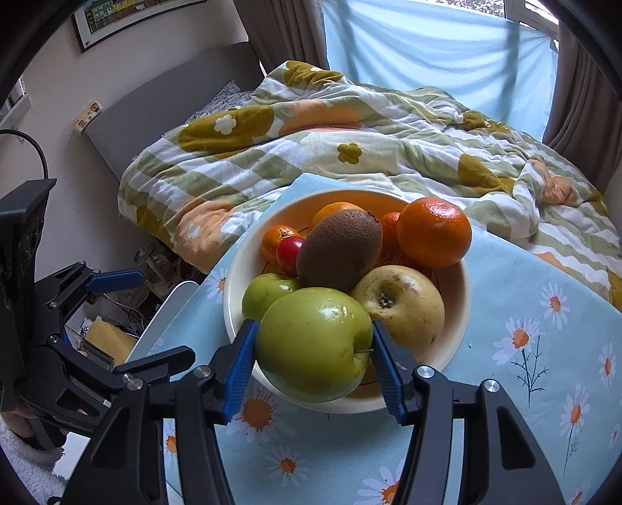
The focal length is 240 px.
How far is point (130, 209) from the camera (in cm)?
71.9
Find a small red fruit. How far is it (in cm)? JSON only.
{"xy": [289, 249], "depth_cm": 18.2}
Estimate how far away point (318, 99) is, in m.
0.650
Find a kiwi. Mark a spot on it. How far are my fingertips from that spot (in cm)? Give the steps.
Where the fingertips would meet: pixel (313, 331), depth ≈ 12.9 cm
Kiwi: pixel (338, 249), depth ≈ 14.9 cm
Forward = object depth - fingertip depth = 14.9 - 12.9 = 2.0 cm
Right of the fingertips ≈ 1.5 cm
Down from the fingertips ≈ -4.7 cm
Straight-line distance = √(forward² + right² + down²) = √(2.0² + 1.5² + (-4.7)²) = 5.3 cm
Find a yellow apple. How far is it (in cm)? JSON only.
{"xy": [404, 303], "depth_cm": 12.6}
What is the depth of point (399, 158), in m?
0.555
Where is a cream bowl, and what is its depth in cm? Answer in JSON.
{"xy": [229, 294], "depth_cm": 18.9}
